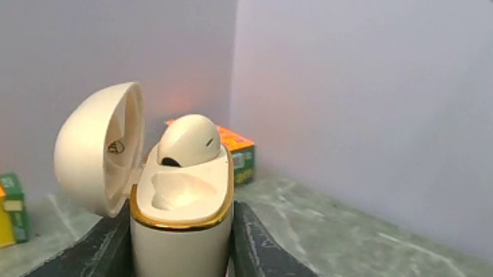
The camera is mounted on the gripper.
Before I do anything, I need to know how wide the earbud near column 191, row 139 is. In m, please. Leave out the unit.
0.015
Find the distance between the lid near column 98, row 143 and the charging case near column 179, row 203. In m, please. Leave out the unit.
0.022
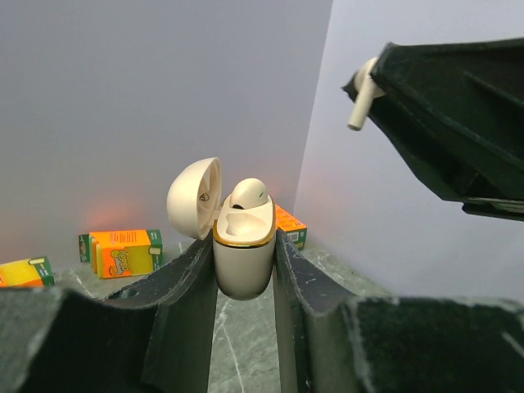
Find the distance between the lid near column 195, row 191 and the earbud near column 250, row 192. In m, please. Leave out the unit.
0.029
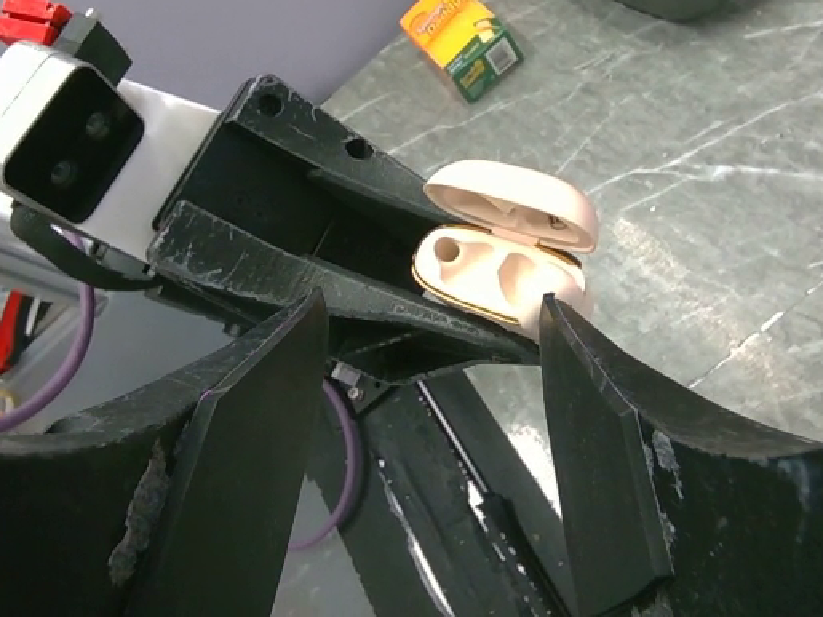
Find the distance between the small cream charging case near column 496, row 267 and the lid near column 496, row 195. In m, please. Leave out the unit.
0.022
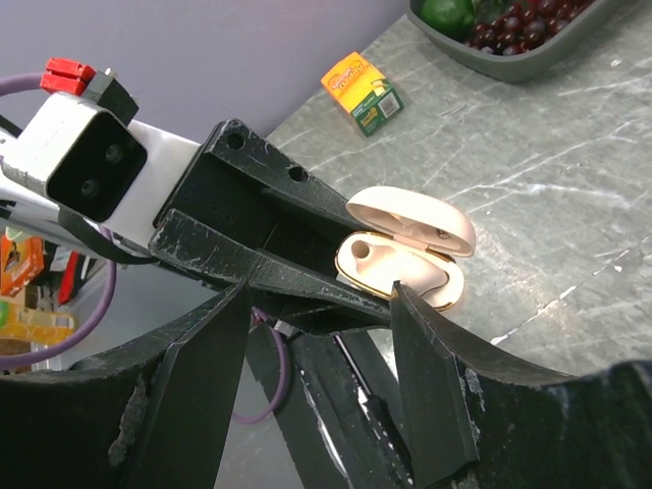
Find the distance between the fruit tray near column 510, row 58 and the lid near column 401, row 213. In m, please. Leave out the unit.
0.427
